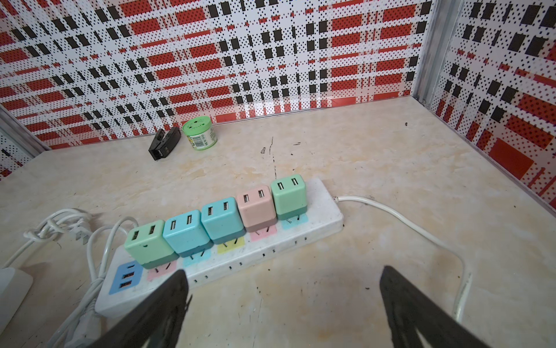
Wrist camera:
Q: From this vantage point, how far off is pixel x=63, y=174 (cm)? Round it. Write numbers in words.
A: fifty centimetres
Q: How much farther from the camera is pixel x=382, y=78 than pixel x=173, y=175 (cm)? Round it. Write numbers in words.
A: eleven centimetres
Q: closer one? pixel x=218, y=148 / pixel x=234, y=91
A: pixel x=218, y=148
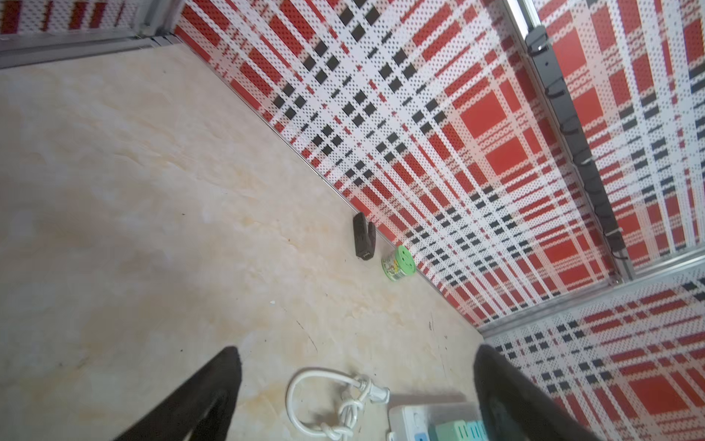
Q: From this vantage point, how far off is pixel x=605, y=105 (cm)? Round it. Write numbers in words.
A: forty-eight centimetres
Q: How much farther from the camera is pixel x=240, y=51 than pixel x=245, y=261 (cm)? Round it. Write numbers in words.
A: sixteen centimetres
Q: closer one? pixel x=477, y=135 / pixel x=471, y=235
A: pixel x=477, y=135
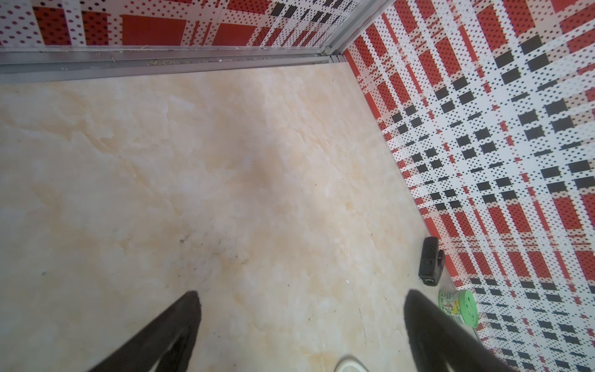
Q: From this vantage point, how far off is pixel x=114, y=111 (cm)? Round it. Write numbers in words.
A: nineteen centimetres
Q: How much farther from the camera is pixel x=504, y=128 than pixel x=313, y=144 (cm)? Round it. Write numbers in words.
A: seven centimetres
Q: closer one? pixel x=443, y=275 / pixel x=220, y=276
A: pixel x=220, y=276
